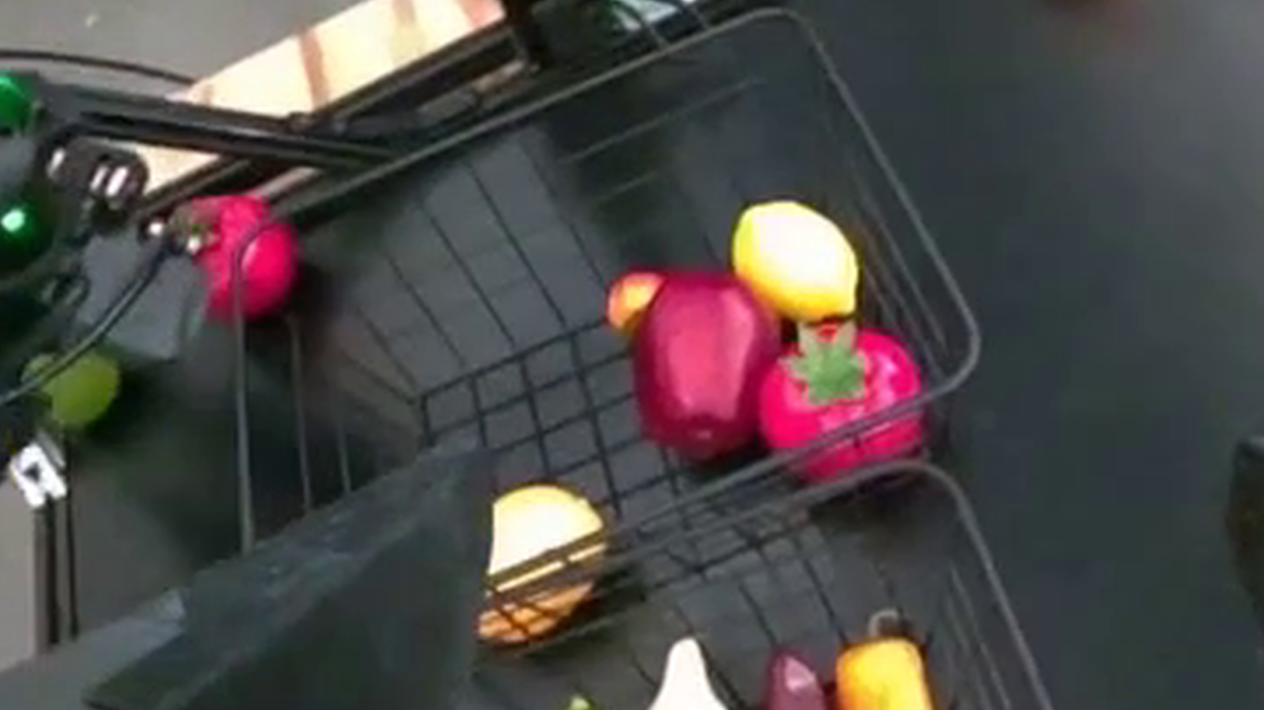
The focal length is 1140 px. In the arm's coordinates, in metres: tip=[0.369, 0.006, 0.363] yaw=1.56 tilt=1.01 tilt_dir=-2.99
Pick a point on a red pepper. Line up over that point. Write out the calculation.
Red pepper: pixel (709, 334)
Where the gripper would land: below the picture
Error right in the picture ≈ -0.118 m
Error up in the picture ≈ 0.237 m
Picture right, in the arm's axes = (cos(yaw), sin(yaw)) = (cos(1.56), sin(1.56)) = (0.011, 1.000)
Picture up, in the arm's axes = (-sin(yaw), cos(yaw)) = (-1.000, 0.011)
Move = error right · picture right + error up · picture up = -0.118 · (0.011, 1.000) + 0.237 · (-1.000, 0.011) = (-0.238, -0.115) m
New position = tip + move = (0.369, 0.006) + (-0.238, -0.115) = (0.131, -0.109) m
Length of the move = √((-0.238)² + (-0.115)²) = 0.264 m
Lined up to begin with (within 0.02 m)? 0.264 ≥ 0.02, so no
